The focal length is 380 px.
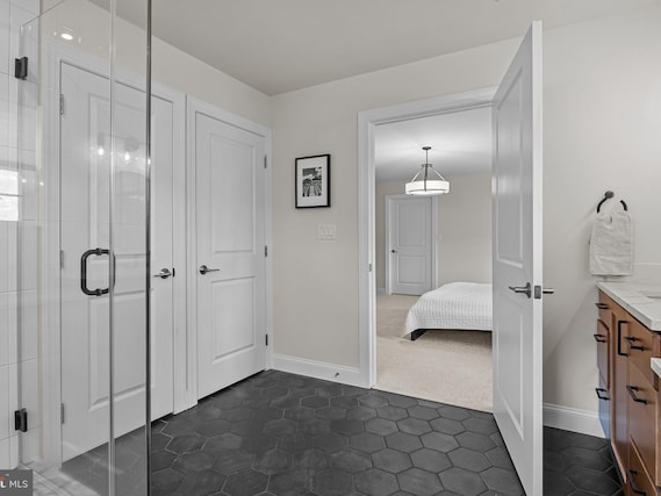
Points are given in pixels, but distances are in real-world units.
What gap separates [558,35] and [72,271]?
2.87 meters

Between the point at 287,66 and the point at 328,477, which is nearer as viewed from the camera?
the point at 328,477

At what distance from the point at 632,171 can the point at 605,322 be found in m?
0.88

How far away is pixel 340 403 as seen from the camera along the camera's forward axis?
264 cm

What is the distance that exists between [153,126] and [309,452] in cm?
216

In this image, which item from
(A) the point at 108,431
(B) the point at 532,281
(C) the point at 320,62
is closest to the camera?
(A) the point at 108,431

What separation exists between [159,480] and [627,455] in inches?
79.7

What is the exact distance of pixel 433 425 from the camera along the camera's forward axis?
233 centimetres

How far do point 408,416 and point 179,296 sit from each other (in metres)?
1.72

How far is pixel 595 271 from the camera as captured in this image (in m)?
2.16

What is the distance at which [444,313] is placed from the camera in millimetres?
4249

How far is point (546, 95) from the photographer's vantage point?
2.30 meters

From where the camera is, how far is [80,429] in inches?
55.3

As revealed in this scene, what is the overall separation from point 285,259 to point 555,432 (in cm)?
228

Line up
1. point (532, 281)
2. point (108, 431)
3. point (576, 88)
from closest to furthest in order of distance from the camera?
point (108, 431) < point (532, 281) < point (576, 88)

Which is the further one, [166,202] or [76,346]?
[166,202]

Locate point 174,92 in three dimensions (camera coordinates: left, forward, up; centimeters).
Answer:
(105, 251, 104)

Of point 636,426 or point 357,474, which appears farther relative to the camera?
point 357,474

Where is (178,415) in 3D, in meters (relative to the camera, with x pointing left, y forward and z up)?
(1.01, 2.47, -1.11)

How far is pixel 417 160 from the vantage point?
5911mm

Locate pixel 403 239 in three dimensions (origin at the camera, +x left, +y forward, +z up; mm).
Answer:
(-1508, 7789, 168)

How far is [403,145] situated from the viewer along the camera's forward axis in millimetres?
5002

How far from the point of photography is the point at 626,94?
7.04 feet
